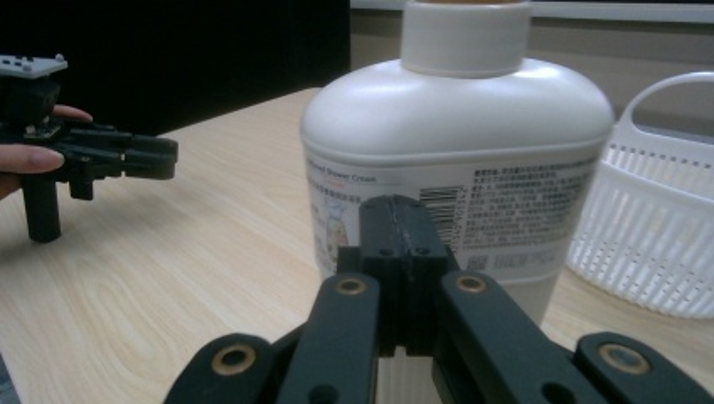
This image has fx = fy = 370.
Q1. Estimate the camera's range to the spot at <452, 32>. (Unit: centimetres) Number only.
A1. 11.9

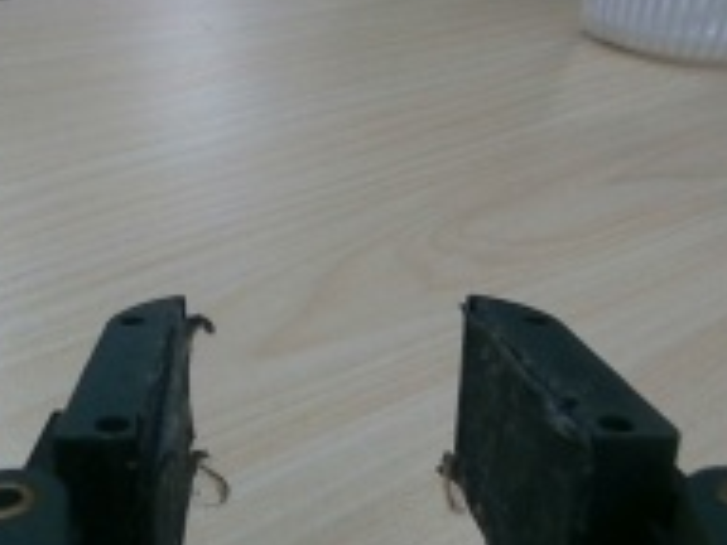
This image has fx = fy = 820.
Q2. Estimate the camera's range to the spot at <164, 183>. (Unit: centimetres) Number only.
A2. 28.0

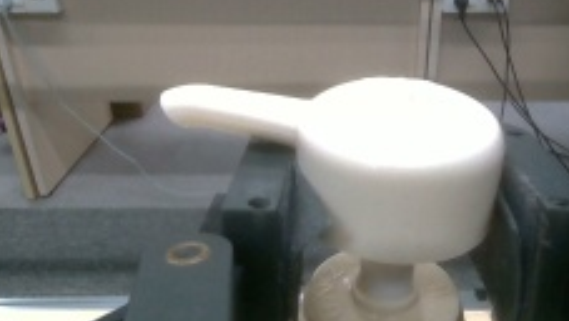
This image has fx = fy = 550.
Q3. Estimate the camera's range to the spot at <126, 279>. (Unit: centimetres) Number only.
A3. 145.2

